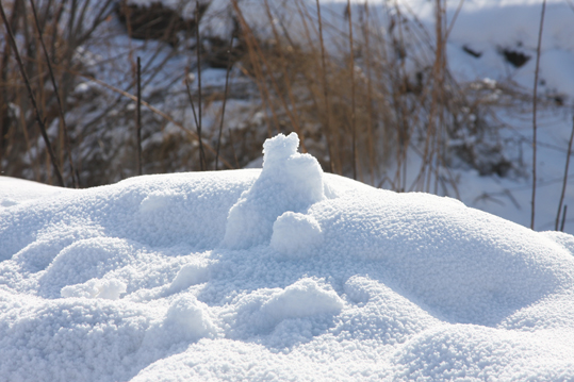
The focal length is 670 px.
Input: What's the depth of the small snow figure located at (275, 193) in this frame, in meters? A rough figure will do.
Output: 0.90 m
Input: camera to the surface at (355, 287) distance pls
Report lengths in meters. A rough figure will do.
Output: 0.81 m
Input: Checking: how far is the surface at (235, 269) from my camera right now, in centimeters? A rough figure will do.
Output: 84 cm
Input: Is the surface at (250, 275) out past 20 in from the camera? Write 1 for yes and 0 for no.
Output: 1
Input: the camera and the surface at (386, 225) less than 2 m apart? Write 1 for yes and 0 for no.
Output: 1
